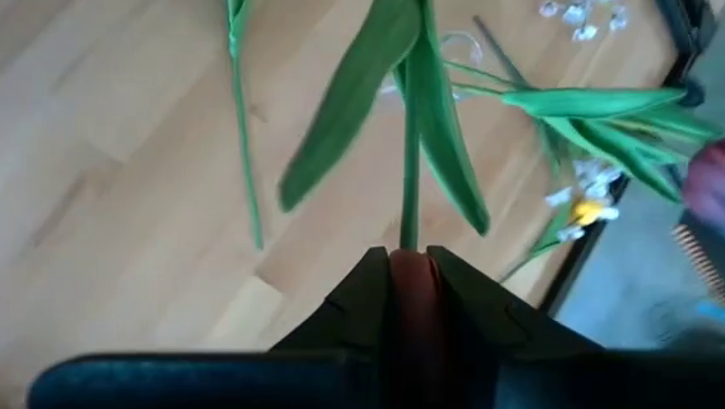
What distance separates the spot at pixel (500, 86) from the camera (cm)? Number only.
Answer:
50.0
What distance separates the spot at pixel (649, 60) from the camera (cm)? Number only.
Answer:
64.1
What distance separates the spot at pixel (38, 225) from the camera (cm)? Number only.
Answer:
30.3
What distance separates the spot at pixel (641, 300) from the camera (cm)? Number only.
Answer:
236.1
What distance separates the spot at pixel (155, 345) from the camera (cm)? Number only.
Answer:
35.4
What distance separates the spot at pixel (161, 141) from the camera (cm)? Number only.
Answer:
33.5
